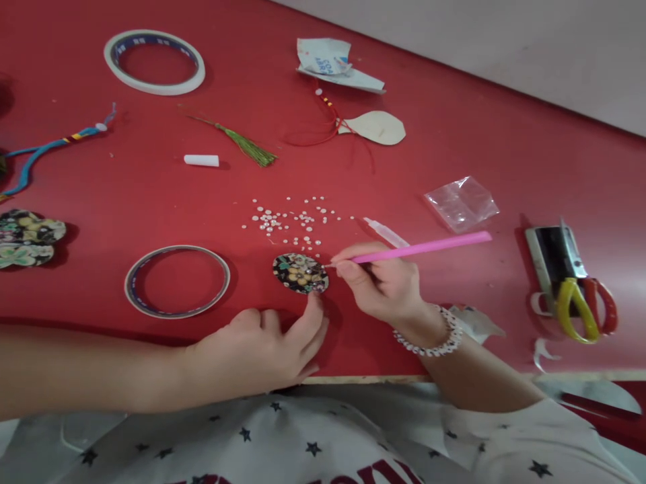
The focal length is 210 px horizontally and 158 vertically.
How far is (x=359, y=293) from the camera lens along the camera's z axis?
18.7 centimetres

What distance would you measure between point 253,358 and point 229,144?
0.26m

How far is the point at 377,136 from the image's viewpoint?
0.29m

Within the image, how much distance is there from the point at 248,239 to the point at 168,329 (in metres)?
0.13

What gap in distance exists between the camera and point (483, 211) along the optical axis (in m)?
0.34

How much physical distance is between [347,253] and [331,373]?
0.564ft

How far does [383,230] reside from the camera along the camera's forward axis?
26.5 centimetres

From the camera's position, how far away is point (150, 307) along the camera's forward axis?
164 mm

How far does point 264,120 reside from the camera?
9.11 inches

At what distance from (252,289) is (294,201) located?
0.13 meters

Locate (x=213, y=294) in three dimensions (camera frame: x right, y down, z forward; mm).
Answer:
(-104, 67, 186)

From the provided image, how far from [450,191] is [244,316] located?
33.0cm

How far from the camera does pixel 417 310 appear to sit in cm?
20.1

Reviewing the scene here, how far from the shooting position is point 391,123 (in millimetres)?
305

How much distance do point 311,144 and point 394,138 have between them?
0.12m

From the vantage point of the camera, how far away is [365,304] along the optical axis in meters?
0.19

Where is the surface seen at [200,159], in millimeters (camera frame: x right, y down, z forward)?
(-121, -109, 191)

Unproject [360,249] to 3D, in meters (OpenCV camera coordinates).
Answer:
(0.030, 0.008, 0.185)
